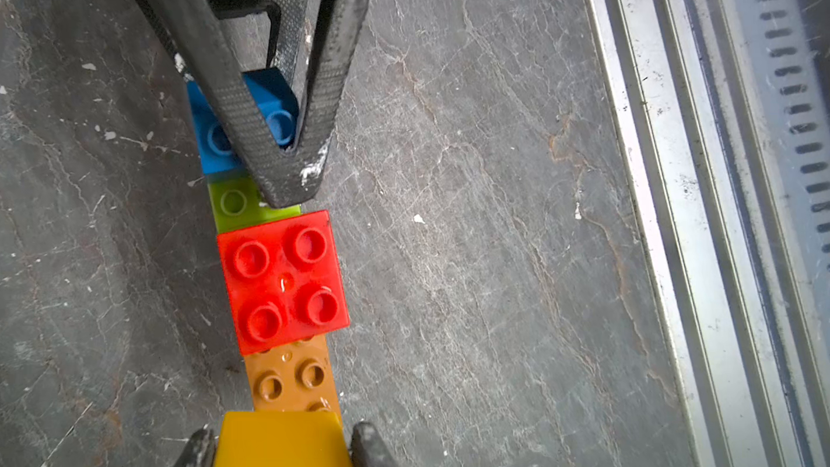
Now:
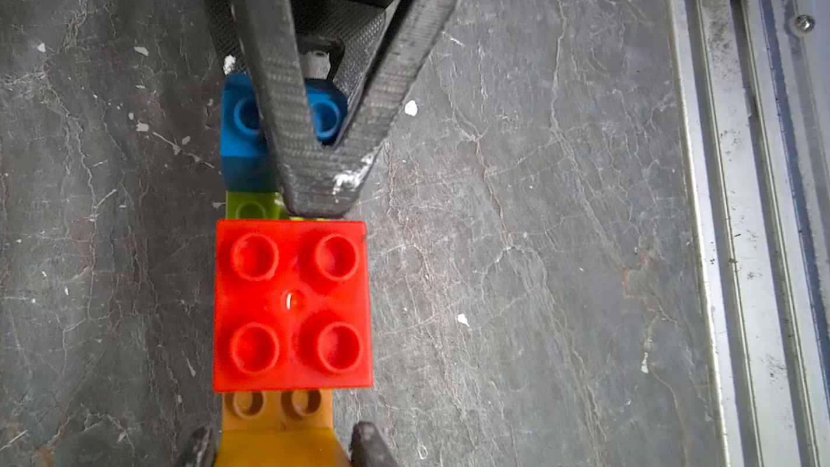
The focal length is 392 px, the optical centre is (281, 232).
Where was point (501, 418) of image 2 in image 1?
[465, 288]
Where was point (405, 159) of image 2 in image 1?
[342, 96]
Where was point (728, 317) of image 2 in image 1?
[645, 153]
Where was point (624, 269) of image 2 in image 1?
[550, 137]
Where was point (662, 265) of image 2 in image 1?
[582, 124]
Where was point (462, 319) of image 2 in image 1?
[417, 218]
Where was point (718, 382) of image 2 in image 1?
[642, 210]
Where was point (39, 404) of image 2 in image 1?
[96, 380]
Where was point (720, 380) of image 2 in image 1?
[643, 208]
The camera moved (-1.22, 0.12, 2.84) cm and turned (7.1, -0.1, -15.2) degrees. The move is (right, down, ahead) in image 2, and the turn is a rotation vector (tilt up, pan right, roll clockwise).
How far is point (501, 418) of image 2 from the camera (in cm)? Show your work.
Same point in image 1: (465, 288)
Lens distortion: small, but non-square pixels can throw off triangulation
Depth ≈ 16.6 cm
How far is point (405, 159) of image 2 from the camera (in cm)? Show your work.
Same point in image 1: (342, 96)
Lens distortion: small, but non-square pixels can throw off triangulation
Depth ≈ 18.0 cm
